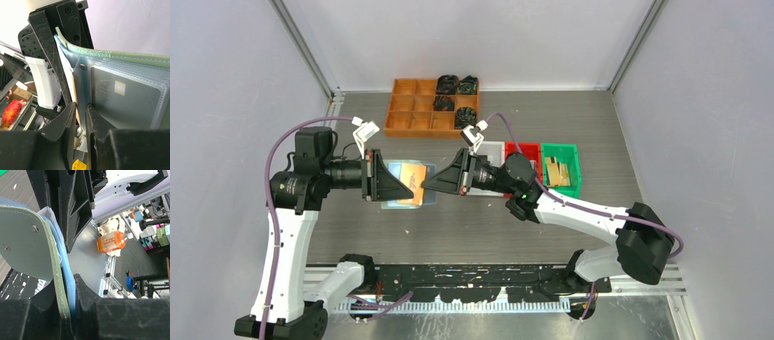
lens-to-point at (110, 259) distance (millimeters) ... 1041
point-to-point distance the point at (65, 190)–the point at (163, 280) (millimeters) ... 4096
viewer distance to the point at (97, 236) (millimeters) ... 973
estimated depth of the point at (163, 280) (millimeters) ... 3743
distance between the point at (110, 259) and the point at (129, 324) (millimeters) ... 1022
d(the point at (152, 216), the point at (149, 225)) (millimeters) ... 484
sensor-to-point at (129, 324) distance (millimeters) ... 32
